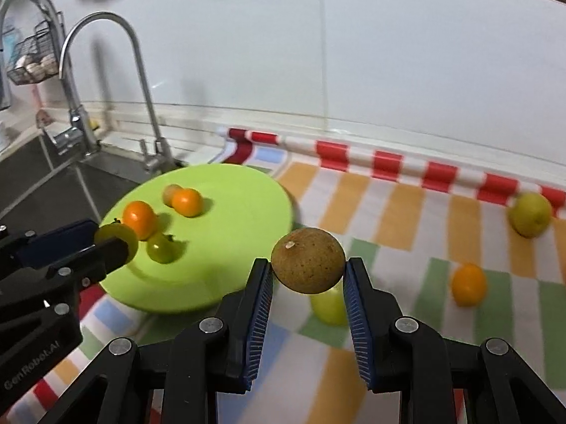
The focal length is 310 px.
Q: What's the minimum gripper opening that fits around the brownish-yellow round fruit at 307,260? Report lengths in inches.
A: 1.0
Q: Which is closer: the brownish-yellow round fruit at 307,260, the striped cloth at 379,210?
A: brownish-yellow round fruit
